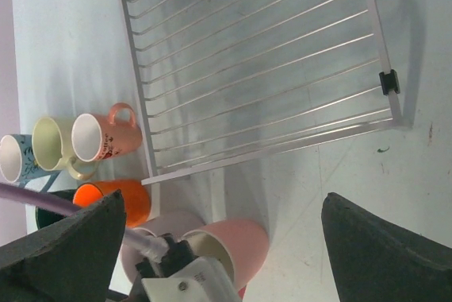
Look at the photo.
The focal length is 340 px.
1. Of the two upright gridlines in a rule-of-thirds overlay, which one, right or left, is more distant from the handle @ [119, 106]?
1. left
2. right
2
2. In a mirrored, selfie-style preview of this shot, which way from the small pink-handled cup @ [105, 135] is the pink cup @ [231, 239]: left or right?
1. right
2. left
2
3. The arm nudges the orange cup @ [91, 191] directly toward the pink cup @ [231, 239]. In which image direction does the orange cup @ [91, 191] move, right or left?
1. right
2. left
1
